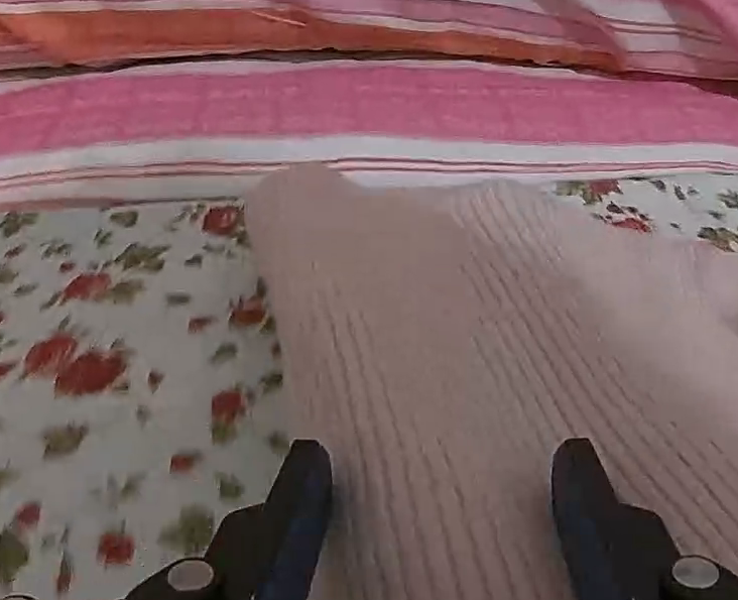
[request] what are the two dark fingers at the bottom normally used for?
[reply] gripping and picking things up
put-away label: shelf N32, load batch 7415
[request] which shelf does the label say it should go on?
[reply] shelf N32
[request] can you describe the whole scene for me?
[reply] a light pink ribbed cloth or garment is spread over a white sheet printed with red flowers and green leaves. behind it there's striped fabric in pink, white and orange. two dark gripper fingers reach in from the bottom of the view.
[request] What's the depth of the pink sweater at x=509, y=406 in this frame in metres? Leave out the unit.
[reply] 0.143
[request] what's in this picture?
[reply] a pale pink ribbed piece of fabric is lying on a floral sheet, with the dark fingers of a gripper in front of it.
